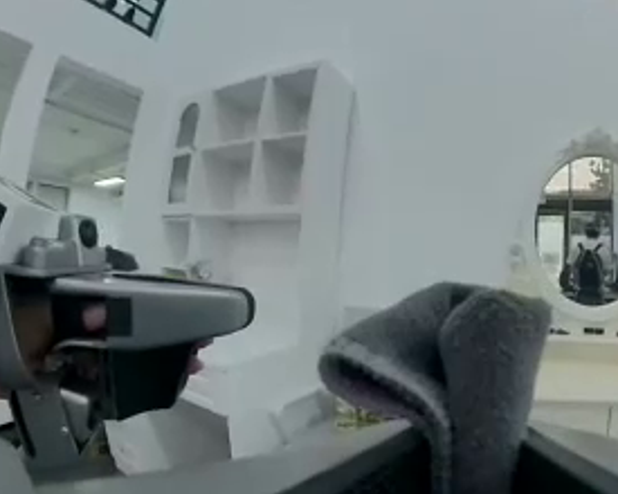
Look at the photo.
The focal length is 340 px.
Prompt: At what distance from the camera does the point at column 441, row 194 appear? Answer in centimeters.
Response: 123.0 centimeters.

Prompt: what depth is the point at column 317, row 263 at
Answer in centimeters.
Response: 140.1 centimeters.

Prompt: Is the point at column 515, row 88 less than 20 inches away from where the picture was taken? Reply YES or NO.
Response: NO.

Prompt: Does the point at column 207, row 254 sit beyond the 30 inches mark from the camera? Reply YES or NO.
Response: YES.

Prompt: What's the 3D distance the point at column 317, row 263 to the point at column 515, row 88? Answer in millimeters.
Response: 1058 millimeters.

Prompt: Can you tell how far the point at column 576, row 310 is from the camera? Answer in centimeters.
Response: 86.7 centimeters.

